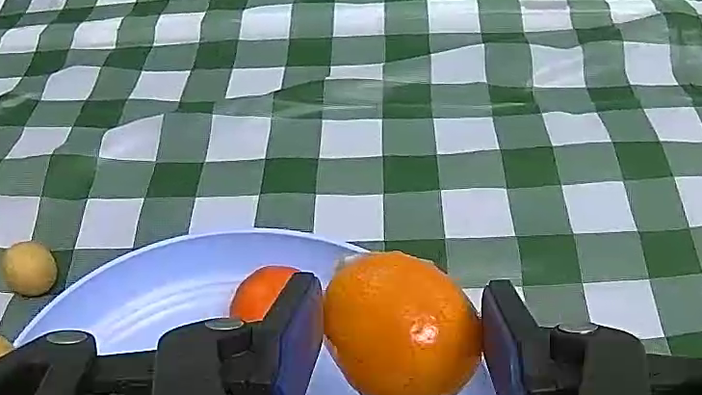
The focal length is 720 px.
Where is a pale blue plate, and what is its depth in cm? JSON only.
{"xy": [166, 285], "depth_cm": 29.5}
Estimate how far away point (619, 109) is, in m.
0.403
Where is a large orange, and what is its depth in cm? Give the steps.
Pixel: (401, 329)
Edges: (339, 366), (462, 291)
Size in pixels = √((462 − 339)² + (366 − 291)²) = 144 px
Actual size ≈ 2.8 cm
Distance from the camera = focal length × actual size / size in pixels = 720 × 2.8 / 144 = 14.0 cm
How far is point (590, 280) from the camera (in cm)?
31.6
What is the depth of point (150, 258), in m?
0.293
